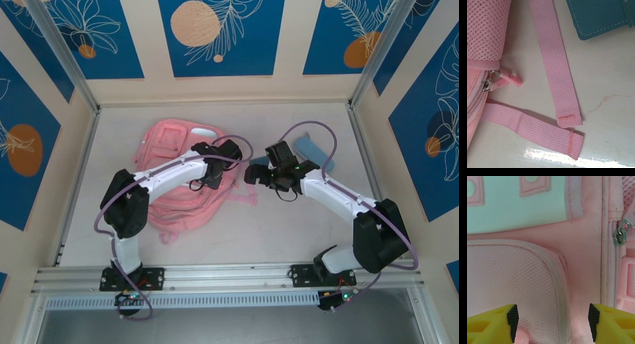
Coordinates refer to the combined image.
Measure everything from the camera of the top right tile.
Input: Say which is nearer to the lens: the spot at pixel (515, 54) or the spot at pixel (602, 96).
Output: The spot at pixel (602, 96).
Input: what depth is the spot at pixel (494, 130) at
Report lengths in millimetres. A rough figure will do.
Output: 228 millimeters.
Input: What's the camera's distance to the spot at pixel (614, 64)? Report lengths in millimetres. A rough figure will do.
Output: 168 millimeters.
Input: The spot at pixel (512, 72): how much farther than the spot at pixel (611, 55)? Report lengths in millimetres. A rough figure will do.
Output: 42 millimeters.
